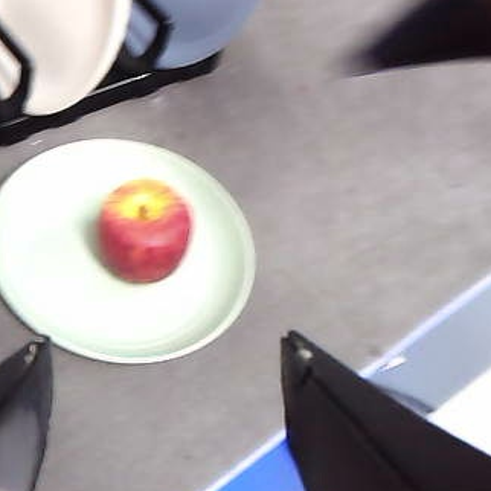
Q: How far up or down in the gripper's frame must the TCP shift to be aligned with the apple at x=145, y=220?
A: 10.3 centimetres down
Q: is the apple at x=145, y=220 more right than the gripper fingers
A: no
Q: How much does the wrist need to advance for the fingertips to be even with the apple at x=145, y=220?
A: 34.7 centimetres
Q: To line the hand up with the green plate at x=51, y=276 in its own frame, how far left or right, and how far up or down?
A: 8.7 centimetres to the left, 14.8 centimetres down
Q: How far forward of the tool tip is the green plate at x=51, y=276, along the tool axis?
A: 34.8 centimetres
